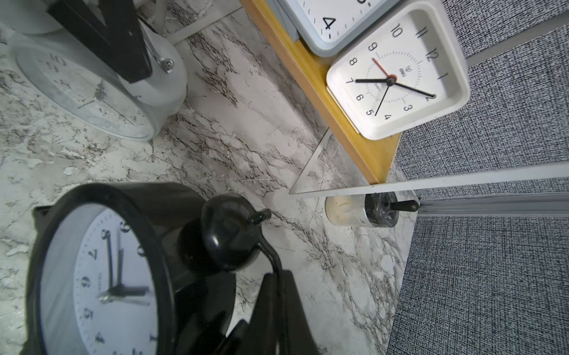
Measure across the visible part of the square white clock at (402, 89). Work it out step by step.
Actual span: about 8.5 cm
Opposite edges: (376, 25), (417, 125)
Apparent span = sqrt((417 - 376)^2 + (125 - 25)^2) = 108 px
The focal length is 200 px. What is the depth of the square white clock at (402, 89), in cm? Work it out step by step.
Distance = focal length * actual span / apparent span = 200 * 8.5 / 108 = 15.7 cm
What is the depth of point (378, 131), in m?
0.20
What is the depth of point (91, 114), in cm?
20.7
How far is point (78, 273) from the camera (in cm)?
9.4
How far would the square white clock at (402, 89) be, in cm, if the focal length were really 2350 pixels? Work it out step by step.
Distance = focal length * actual span / apparent span = 2350 * 8.5 / 108 = 185.0 cm
